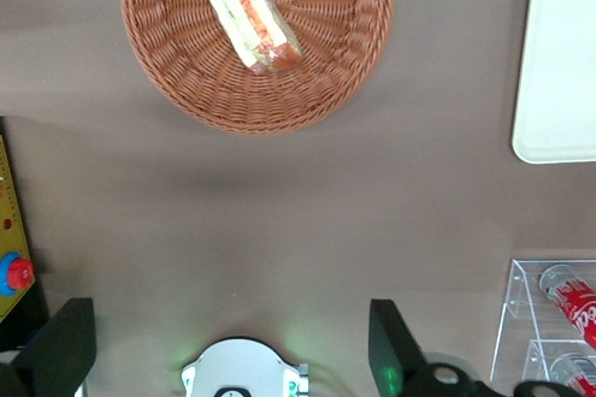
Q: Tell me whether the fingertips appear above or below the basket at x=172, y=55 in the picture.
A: below
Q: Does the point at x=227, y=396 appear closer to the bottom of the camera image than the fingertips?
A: yes
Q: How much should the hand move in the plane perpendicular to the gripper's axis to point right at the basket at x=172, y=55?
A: 10.2 centimeters to the left / 10.5 centimeters up
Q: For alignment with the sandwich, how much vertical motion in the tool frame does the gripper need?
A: 14.7 centimeters up
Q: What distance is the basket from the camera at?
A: 55.7 centimeters
